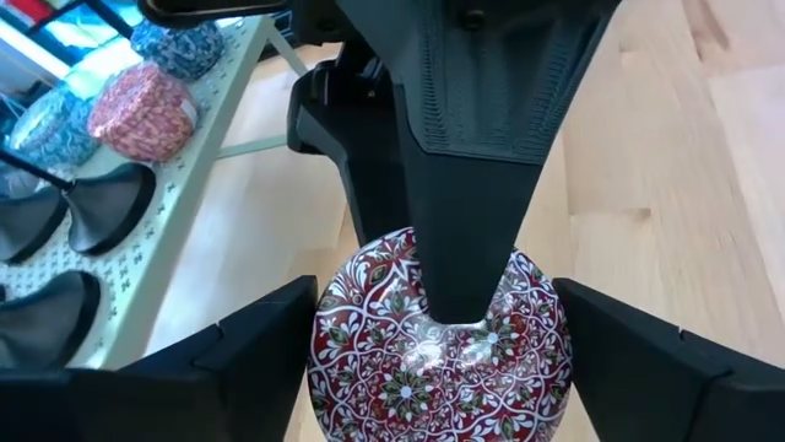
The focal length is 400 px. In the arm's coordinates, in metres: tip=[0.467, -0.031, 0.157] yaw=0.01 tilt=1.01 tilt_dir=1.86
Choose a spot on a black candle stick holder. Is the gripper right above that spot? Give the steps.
Black candle stick holder: pixel (107, 200)
Spot straight below the gripper: (432, 294)
Offset right in the image ≈ -0.213 m
Offset up in the image ≈ 0.105 m
Image right, in the arm's axes = (cos(yaw), sin(yaw)) = (cos(0.01), sin(0.01)) = (1.000, 0.010)
Image up, in the arm's axes = (-sin(yaw), cos(yaw)) = (-0.010, 1.000)
Move = offset right × image right + offset up × image up = -0.213 × (1.000, 0.010) + 0.105 × (-0.010, 1.000) = (-0.214, 0.103) m
Goal = tip + move = (0.467, -0.031) + (-0.214, 0.103) = (0.253, 0.072) m
Distance to move = √((-0.214)² + 0.103²) = 0.237 m
Lined up (within 0.02 m)? 0.237 ≥ 0.02, so no
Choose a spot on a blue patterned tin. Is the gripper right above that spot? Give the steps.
Blue patterned tin: pixel (184, 49)
Spot straight below the gripper: (432, 294)
Offset right in the image ≈ -0.175 m
Offset up in the image ≈ 0.219 m
Image right, in the arm's axes = (cos(yaw), sin(yaw)) = (cos(0.01), sin(0.01)) = (1.000, 0.010)
Image up, in the arm's axes = (-sin(yaw), cos(yaw)) = (-0.010, 1.000)
Move = offset right × image right + offset up × image up = -0.175 × (1.000, 0.010) + 0.219 × (-0.010, 1.000) = (-0.177, 0.217) m
Goal = tip + move = (0.467, -0.031) + (-0.177, 0.217) = (0.290, 0.186) m
Distance to move = √((-0.177)² + 0.217²) = 0.280 m
Lined up (within 0.02 m)? 0.280 ≥ 0.02, so no
